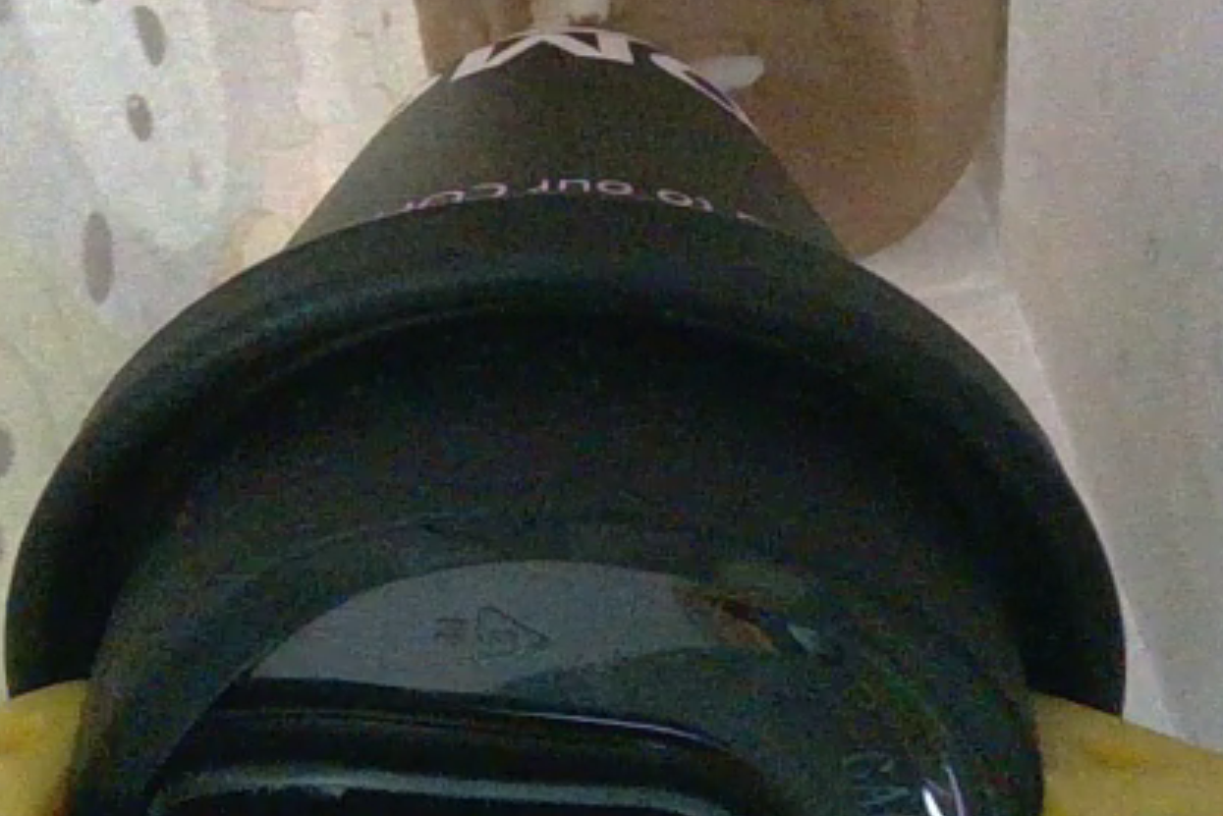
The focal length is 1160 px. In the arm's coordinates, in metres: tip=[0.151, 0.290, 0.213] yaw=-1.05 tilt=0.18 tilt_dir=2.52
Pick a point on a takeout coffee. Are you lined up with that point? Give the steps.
Takeout coffee: pixel (579, 602)
Going straight down, the gripper lands at: (559, 749)
Gap right in the image ≈ 0.003 m
Gap up in the image ≈ 0.029 m
Image right, in the arm's axes = (cos(yaw), sin(yaw)) = (cos(-1.05), sin(-1.05)) = (0.498, -0.867)
Image up, in the arm's axes = (-sin(yaw), cos(yaw)) = (0.867, 0.498)
Move = gap right * image right + gap up * image up = 0.003 * (0.498, -0.867) + 0.029 * (0.867, 0.498) = (0.027, 0.012) m
New position = tip + move = (0.151, 0.290) + (0.027, 0.012) = (0.178, 0.302) m
Distance to move = sqrt(0.027^2 + 0.012^2) = 0.030 m
Lined up (within 0.02 m)? 0.030 >= 0.02, so no
